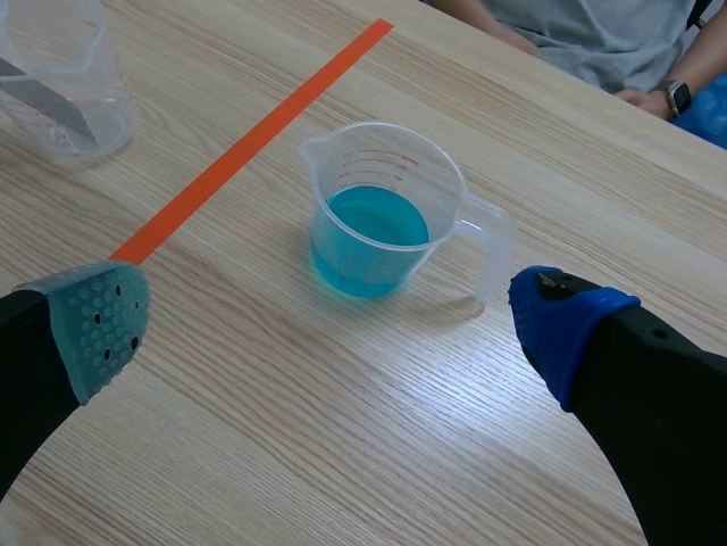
I need to know: is the spot at pixel <167, 466> over 5 in from the camera? yes
Estimate how far from the lens the blue cup at <382, 217> is. Answer in inches. Use a full sentence. In camera coordinates, the blue cup at <382, 217> has a depth of 13 in.
In this image, is the spot at pixel <308, 73> over 7 in away from the camera? yes
Which is the more faraway one, the spot at pixel <631, 433> or the spot at pixel <168, 346>? Use a full sentence. Of the two, the spot at pixel <631, 433> and the spot at pixel <168, 346>, the farther is the spot at pixel <168, 346>.
Is the spot at pixel <289, 485> more in the foreground than the spot at pixel <661, 225>? yes
I need to know if the spot at pixel <234, 390> is closer than 20 in to the camera. yes
